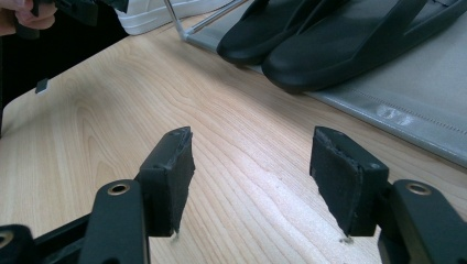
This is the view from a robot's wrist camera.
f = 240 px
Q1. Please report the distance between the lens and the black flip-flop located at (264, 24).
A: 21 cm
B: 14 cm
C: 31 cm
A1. C

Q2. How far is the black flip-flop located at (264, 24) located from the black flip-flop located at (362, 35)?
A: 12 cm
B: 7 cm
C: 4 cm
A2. A

